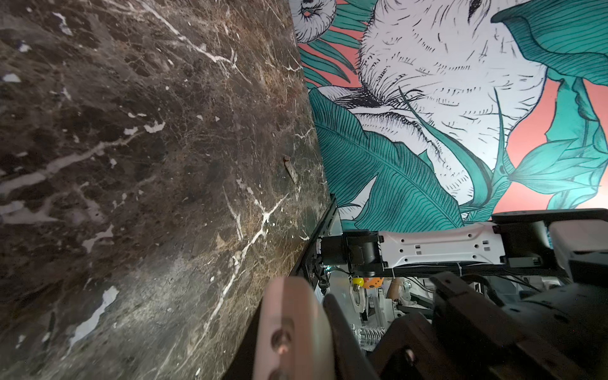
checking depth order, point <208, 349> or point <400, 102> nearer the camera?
Looking at point <208, 349> and point <400, 102>, the camera sits closer to point <208, 349>.
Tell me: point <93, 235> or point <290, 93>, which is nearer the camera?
Looking at point <93, 235> and point <290, 93>, the camera sits closer to point <93, 235>.
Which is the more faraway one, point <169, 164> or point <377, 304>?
Of point <169, 164> and point <377, 304>, the one sitting further away is point <377, 304>.
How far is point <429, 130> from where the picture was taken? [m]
In camera coordinates, point <429, 130> has a depth of 0.646 meters.
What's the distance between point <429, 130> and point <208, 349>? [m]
In the real scene, point <429, 130> and point <208, 349> are separated by 0.722 meters, point to point.
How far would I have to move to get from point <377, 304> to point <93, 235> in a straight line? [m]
The actual distance between point <377, 304> and point <93, 235> is close to 1.353 meters.
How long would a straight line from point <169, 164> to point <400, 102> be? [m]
Point <169, 164> and point <400, 102> sit about 0.669 meters from each other.
